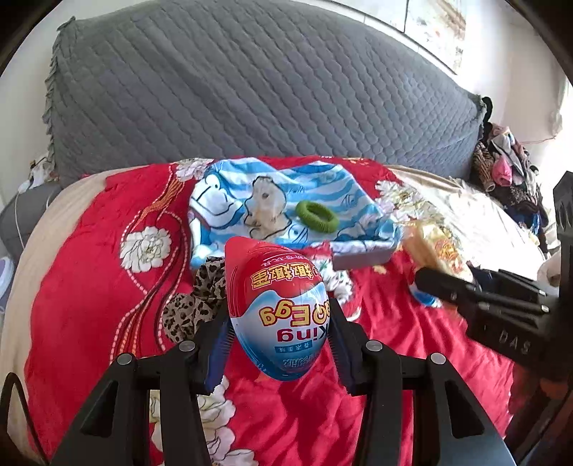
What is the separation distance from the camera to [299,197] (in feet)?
1.407

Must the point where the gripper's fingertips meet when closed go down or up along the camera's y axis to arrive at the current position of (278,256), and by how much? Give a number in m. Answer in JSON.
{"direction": "up", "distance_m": 0.030}

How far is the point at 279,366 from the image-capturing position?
90 millimetres

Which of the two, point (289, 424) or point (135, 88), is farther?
point (135, 88)

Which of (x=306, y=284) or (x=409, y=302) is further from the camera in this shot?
(x=409, y=302)

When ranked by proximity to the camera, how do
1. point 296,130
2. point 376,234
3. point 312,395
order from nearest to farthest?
1. point 312,395
2. point 376,234
3. point 296,130

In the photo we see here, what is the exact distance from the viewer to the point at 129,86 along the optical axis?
376mm

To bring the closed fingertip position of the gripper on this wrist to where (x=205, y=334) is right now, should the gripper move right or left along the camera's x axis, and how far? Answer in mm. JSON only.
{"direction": "left", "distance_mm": 33}

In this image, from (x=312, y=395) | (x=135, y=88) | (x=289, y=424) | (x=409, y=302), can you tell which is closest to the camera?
(x=289, y=424)

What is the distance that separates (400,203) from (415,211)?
42 mm

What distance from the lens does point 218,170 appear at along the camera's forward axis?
38.3cm

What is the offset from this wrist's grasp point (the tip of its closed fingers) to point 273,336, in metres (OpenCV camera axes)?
(-0.004, 0.003, -0.044)

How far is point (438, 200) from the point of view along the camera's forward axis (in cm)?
61.4

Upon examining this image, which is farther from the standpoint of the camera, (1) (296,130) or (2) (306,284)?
(1) (296,130)

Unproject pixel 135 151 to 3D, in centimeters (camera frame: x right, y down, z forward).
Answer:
(-43.0, -27.2, 49.6)

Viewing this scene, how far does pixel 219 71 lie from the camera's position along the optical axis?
45.4 centimetres

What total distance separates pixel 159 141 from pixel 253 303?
630 millimetres

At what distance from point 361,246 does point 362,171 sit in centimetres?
35.5

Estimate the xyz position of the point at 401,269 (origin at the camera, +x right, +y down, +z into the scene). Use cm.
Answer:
(19.1, 3.8, 32.0)

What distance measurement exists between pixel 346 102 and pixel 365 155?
0.723 feet

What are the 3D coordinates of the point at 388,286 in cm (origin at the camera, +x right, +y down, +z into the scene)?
(15.5, 6.1, 29.7)

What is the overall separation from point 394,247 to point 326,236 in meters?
0.112

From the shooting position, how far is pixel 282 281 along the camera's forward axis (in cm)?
9.2

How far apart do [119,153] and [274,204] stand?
21.59 inches

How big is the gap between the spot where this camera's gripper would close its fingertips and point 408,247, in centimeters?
10.6

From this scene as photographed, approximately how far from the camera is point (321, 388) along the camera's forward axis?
192mm

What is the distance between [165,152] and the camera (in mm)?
535
